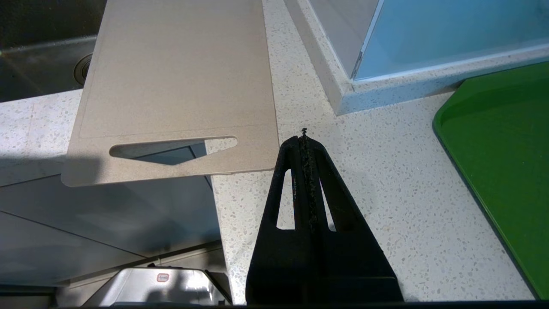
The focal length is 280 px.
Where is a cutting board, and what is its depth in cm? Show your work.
Location: (178, 87)
Opposite edges: (82, 94), (270, 77)
Size in the image = √((270 - 82)² + (94 - 77)²) = 189 px
Real size ≈ 25.2 cm
Depth = focal length × real size / size in the image = 280 × 25.2 / 189 = 37.3 cm
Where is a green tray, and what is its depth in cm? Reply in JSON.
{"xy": [490, 123], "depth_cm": 38.4}
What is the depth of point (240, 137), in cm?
33.9
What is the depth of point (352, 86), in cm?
33.2
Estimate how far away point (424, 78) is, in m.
0.35
